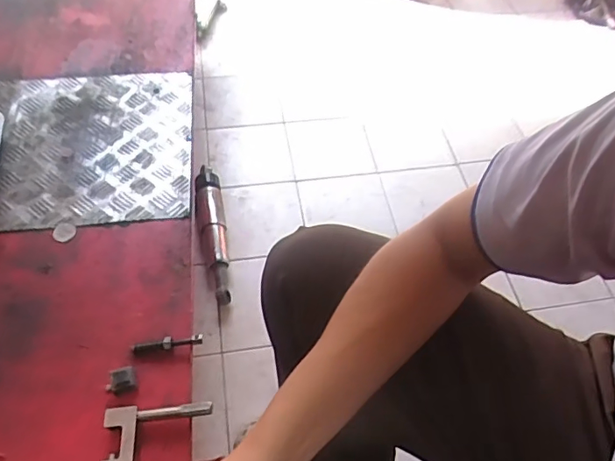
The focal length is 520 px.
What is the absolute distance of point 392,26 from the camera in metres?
1.267

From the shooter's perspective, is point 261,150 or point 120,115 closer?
point 120,115

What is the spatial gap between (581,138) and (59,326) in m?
0.741

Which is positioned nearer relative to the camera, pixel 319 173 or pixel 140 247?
pixel 140 247

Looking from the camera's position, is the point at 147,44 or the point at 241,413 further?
the point at 147,44

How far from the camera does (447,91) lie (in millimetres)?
1519

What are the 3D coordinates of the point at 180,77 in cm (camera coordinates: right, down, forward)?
(-26.5, -31.8, 107.4)

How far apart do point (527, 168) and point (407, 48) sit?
3.555ft

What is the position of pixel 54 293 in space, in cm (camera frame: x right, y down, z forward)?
(-39.5, 9.8, 80.7)

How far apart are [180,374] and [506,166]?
0.549m

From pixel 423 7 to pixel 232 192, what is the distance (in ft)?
2.139

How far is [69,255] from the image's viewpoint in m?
0.847

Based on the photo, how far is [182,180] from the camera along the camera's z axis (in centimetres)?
95.4

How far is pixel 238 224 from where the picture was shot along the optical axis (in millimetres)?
1104

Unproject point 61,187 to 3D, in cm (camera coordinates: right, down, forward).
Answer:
(-44.1, -7.8, 92.5)

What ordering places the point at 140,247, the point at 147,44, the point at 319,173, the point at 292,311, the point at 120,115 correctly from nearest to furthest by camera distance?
the point at 292,311 → the point at 140,247 → the point at 120,115 → the point at 147,44 → the point at 319,173

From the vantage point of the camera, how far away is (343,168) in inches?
60.26

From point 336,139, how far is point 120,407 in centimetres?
92.4

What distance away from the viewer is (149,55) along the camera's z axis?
1.117 m

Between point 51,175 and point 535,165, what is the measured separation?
33.66 inches

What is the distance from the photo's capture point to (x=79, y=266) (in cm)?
83.4

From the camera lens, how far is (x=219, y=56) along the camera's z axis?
138.5 cm

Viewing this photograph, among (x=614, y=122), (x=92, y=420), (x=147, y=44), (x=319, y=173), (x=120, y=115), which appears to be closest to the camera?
(x=614, y=122)
